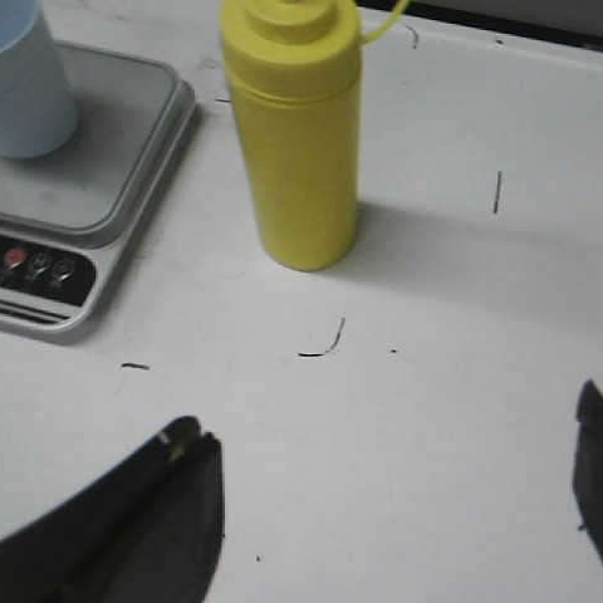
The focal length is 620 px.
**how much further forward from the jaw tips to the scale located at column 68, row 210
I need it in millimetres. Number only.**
253

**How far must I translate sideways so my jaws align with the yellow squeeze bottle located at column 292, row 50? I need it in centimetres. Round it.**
left: 4

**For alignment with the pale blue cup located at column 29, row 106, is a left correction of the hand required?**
Yes

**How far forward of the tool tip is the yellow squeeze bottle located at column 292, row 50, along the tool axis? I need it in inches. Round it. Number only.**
7

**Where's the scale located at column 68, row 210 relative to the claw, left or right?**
left

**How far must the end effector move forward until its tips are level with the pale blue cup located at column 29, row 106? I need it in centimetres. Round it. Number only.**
25

